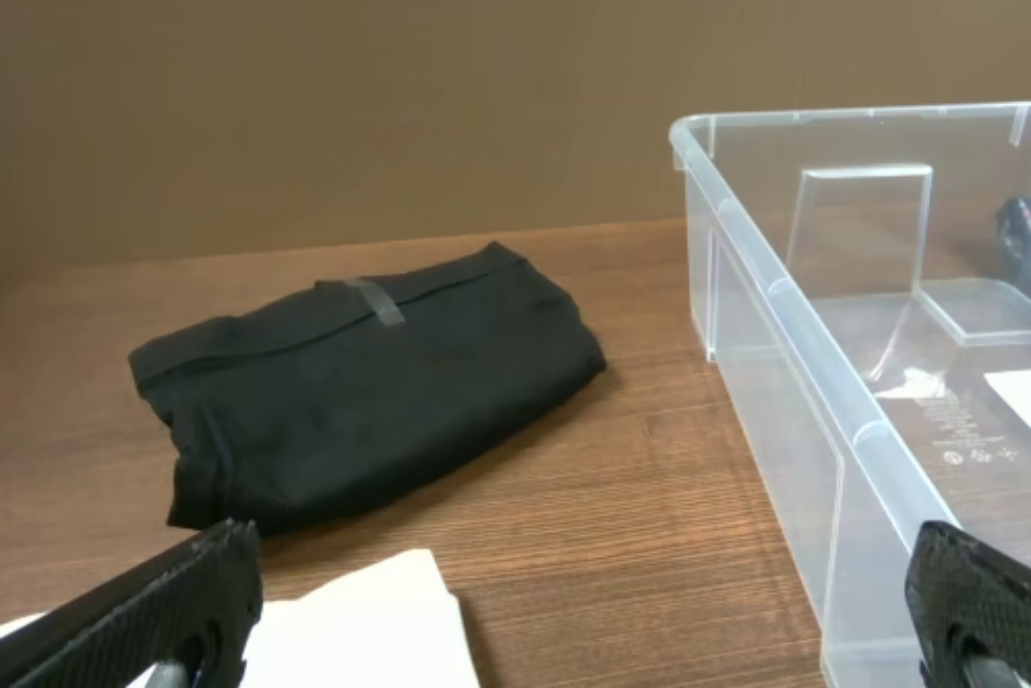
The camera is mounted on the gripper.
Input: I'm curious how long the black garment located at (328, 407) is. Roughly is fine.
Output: 22 centimetres
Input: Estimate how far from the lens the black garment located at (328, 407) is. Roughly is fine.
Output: 34 centimetres
